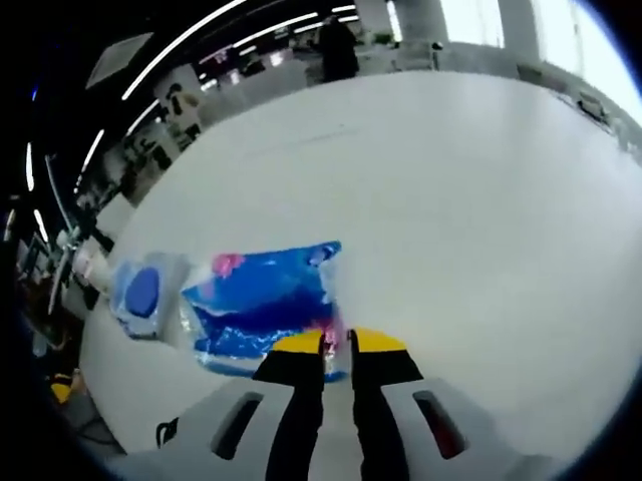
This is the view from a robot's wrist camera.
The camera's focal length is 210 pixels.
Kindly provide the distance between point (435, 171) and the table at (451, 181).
2.4cm
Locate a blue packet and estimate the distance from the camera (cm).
(262, 301), 13.4cm
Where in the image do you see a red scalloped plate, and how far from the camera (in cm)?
I can't tell, because I don't see any red scalloped plate.
